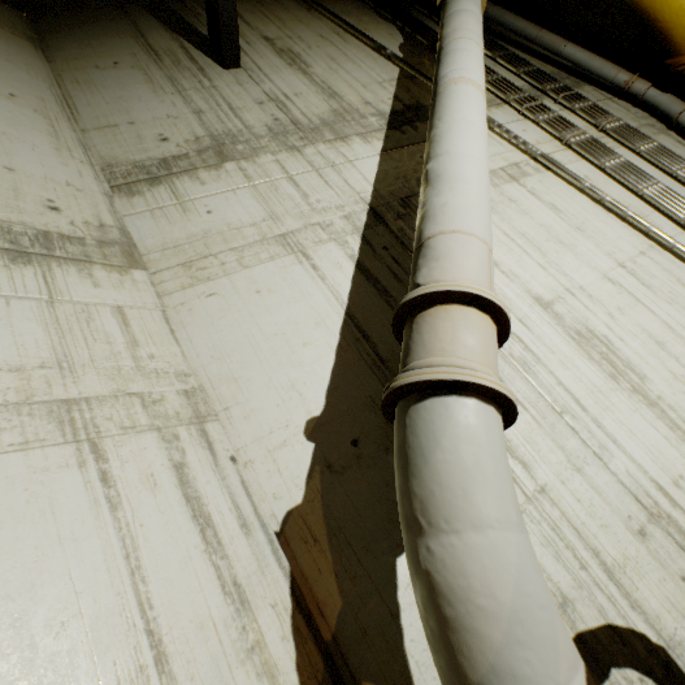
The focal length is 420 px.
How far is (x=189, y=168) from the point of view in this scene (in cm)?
447

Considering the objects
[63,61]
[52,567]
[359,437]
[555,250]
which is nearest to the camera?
[52,567]

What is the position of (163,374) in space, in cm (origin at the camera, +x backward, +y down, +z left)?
(-291, 22, 125)

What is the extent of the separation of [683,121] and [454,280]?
22.0 feet

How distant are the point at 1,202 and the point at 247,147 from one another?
2536 millimetres

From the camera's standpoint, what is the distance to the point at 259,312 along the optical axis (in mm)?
3506

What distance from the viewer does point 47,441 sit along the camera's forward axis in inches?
85.1

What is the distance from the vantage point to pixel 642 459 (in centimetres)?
317

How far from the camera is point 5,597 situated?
167cm

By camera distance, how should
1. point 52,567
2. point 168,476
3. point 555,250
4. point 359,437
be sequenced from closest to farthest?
point 52,567
point 168,476
point 359,437
point 555,250

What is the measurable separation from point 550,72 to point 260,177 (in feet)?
19.9

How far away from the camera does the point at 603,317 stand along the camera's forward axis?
397 cm

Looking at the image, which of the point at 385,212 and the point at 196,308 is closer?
the point at 196,308

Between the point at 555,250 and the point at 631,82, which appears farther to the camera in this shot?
the point at 631,82

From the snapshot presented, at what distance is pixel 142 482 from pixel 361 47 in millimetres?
7373

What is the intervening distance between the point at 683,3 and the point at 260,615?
26.9 feet

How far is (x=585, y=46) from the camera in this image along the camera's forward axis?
733 cm

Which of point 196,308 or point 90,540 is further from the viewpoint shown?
point 196,308

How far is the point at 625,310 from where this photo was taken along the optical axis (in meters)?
4.06

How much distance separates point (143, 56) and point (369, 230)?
439cm

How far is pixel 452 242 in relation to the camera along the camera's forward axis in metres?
2.39

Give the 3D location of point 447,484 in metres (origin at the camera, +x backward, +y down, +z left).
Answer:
(-1.64, 0.55, -0.41)

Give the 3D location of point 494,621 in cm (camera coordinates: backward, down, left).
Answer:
(-141, 94, -51)
